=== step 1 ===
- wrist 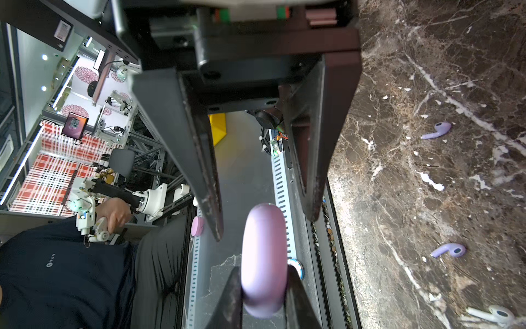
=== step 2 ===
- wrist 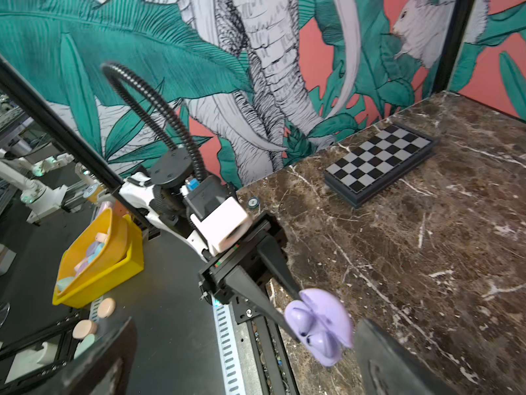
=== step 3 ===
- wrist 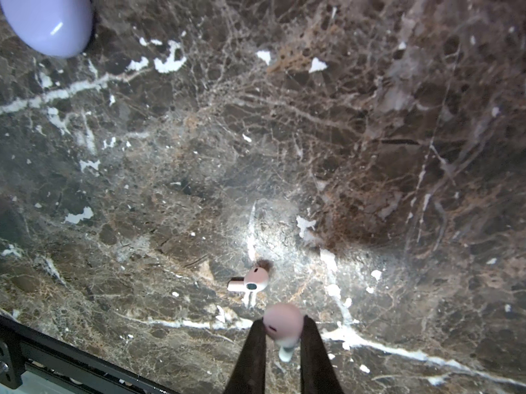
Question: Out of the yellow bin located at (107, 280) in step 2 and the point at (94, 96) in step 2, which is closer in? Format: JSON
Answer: {"value": "point at (94, 96) in step 2"}

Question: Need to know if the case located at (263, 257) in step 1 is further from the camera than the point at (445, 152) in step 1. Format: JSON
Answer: {"value": false}

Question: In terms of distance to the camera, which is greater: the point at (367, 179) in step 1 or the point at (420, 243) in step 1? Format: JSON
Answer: {"value": "point at (367, 179) in step 1"}

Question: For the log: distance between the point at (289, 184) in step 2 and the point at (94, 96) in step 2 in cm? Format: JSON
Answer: {"value_cm": 53.3}

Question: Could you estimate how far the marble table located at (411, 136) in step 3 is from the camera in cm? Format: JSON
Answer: {"value_cm": 10.4}

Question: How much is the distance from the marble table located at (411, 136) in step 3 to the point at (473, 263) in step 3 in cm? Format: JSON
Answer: {"value_cm": 7.1}

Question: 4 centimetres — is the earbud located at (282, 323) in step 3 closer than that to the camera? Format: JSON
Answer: {"value": false}

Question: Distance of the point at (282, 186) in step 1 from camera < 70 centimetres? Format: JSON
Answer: {"value": true}

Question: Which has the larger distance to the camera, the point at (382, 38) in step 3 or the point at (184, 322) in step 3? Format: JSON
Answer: {"value": "point at (184, 322) in step 3"}

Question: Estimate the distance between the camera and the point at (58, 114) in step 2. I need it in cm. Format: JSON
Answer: {"value_cm": 47.3}

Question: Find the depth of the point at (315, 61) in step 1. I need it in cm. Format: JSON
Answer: {"value_cm": 8.3}

